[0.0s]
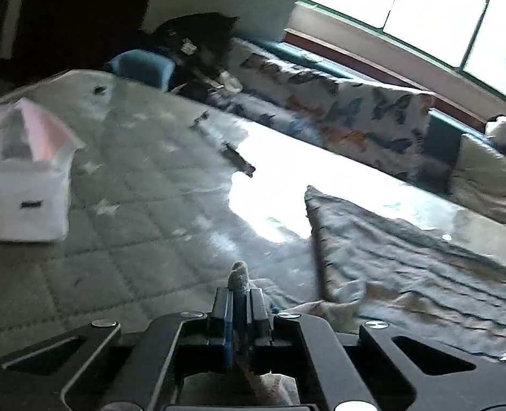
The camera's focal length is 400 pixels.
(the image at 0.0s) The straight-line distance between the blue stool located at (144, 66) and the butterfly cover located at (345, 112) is 1.02 m.
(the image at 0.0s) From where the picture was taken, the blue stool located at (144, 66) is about 1.37 m away.
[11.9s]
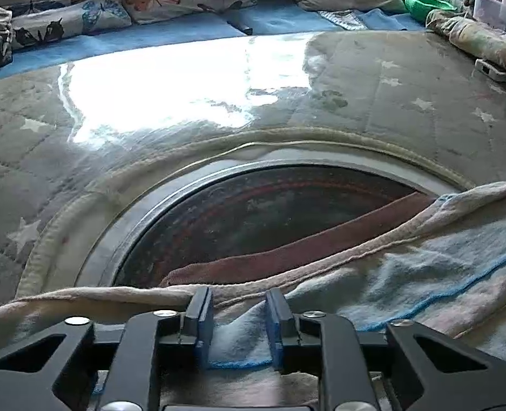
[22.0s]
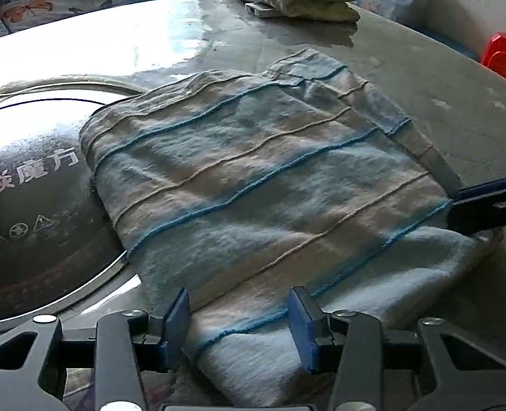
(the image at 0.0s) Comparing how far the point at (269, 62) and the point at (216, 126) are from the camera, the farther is the point at (269, 62).
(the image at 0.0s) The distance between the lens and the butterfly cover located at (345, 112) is 1.94 m.
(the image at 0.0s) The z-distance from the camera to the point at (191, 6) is 1.94 m.
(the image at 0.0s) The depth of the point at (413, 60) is 2.51 m.
